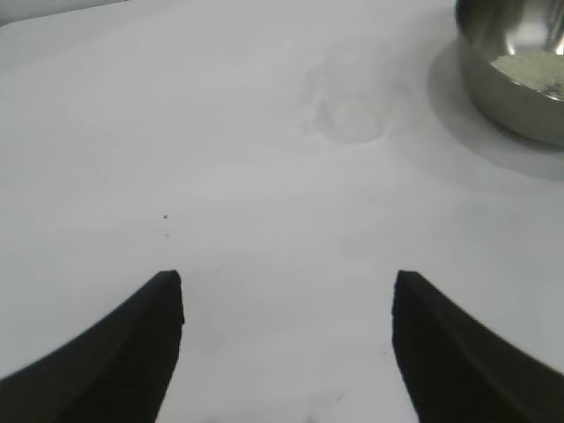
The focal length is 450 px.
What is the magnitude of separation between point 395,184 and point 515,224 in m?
0.10

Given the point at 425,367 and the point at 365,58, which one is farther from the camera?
the point at 365,58

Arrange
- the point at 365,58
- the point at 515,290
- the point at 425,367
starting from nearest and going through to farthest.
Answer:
the point at 425,367, the point at 515,290, the point at 365,58

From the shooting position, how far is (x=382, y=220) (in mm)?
386

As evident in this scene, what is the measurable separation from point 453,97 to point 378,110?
0.08m

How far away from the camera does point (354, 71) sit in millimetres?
489

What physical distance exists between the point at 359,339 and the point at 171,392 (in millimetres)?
137

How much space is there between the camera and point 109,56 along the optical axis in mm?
520

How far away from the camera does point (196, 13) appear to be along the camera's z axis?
557mm

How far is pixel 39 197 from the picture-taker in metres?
0.42

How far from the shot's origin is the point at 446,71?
1.581 ft

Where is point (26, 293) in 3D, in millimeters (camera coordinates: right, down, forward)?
(-208, 75, 366)

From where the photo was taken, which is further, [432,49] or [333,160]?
[432,49]

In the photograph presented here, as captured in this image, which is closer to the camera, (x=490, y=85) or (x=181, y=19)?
(x=490, y=85)

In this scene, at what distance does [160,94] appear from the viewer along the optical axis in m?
0.48

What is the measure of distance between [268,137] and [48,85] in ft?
0.84

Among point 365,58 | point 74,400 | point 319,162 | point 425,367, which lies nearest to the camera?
point 74,400

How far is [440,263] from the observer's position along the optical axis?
36.2 centimetres

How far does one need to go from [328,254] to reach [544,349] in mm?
166

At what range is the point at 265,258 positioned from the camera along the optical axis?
1.221 ft

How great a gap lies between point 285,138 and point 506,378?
381mm

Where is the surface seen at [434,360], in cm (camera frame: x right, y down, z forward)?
(3.0, 3.3, 9.4)

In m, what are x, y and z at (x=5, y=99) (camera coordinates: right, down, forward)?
(-0.301, -0.108, 0.491)
